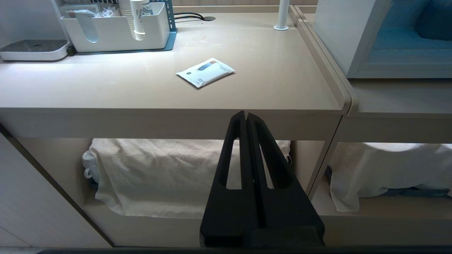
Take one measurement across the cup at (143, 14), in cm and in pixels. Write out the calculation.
Actual span ≈ 5.6 cm
Endpoints: (133, 17), (152, 13)
Span in the image = √((152 − 133)² + (17 − 13)²) = 19 px
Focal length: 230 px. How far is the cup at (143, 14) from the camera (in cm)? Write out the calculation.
Distance = focal length × actual span / span in the image = 230 × 5.6 / 19 = 67.8 cm
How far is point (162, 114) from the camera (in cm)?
51.1
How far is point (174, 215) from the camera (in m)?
0.857
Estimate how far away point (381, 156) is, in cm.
75.4
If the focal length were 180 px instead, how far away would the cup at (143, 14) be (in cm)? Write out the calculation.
Distance = focal length × actual span / span in the image = 180 × 5.6 / 19 = 53.1 cm
